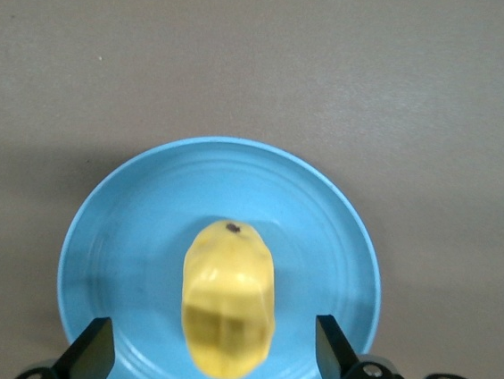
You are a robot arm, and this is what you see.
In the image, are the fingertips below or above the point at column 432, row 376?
Above
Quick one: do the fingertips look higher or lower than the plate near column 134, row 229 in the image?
Lower
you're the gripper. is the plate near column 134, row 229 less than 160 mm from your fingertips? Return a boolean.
True
